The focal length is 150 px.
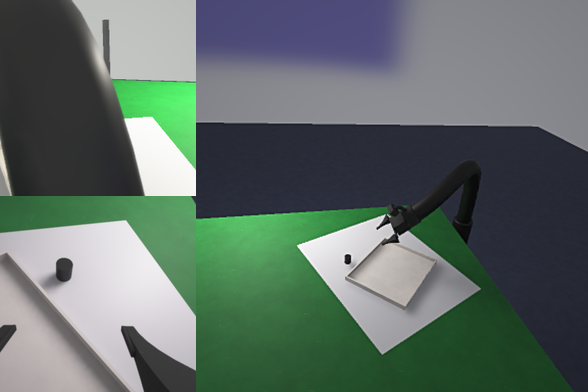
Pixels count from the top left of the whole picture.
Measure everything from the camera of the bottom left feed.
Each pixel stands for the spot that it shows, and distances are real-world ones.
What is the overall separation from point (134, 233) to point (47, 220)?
18.4 cm

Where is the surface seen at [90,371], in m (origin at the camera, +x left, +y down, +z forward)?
(0.009, 0.092, 0.180)

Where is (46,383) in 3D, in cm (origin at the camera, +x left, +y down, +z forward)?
(5.6, 9.8, 16.3)

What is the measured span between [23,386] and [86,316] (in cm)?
11.0

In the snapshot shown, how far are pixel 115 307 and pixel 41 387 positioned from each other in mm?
141

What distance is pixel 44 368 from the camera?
0.557 ft

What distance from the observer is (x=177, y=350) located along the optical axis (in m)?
0.224

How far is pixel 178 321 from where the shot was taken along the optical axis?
0.250m

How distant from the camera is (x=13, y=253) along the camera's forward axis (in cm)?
24.1

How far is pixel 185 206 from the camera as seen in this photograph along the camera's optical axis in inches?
18.04

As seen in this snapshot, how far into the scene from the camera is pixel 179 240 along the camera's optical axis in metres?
0.364

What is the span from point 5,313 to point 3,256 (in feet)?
0.294

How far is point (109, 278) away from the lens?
261mm

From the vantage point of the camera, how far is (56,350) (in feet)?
0.597

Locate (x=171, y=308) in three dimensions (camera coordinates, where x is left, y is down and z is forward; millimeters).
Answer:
(-118, 23, 260)

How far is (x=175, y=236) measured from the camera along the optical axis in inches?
14.55
